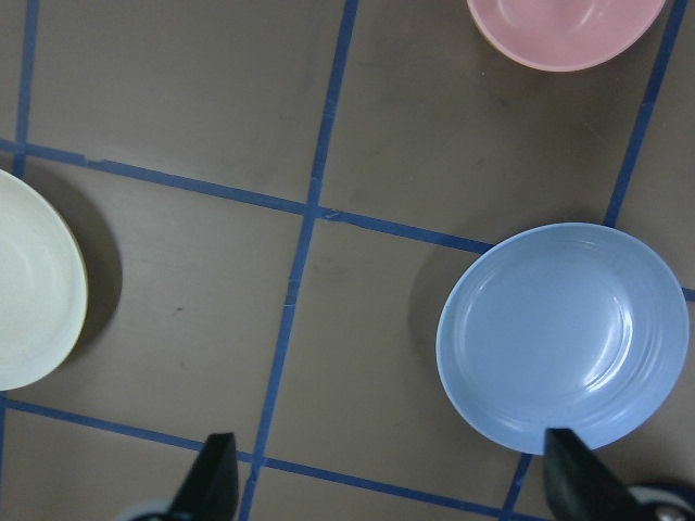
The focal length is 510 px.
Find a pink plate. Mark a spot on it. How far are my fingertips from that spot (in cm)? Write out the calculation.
Where the fingertips would meet: at (386, 442), depth ≈ 16.0 cm
Pink plate: at (546, 35), depth ≈ 36.6 cm
Forward = object depth − fingertip depth = 36.6 − 16.0 = 20.6 cm
Right of the fingertips ≈ 13.1 cm
Down from the fingertips ≈ -22.2 cm
Total distance = √(forward² + right² + down²) = √(20.6² + 13.1² + (-22.2)²) = 33.0 cm
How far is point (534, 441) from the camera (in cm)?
43.2
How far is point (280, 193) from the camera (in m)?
0.416
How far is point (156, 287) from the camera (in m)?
0.439
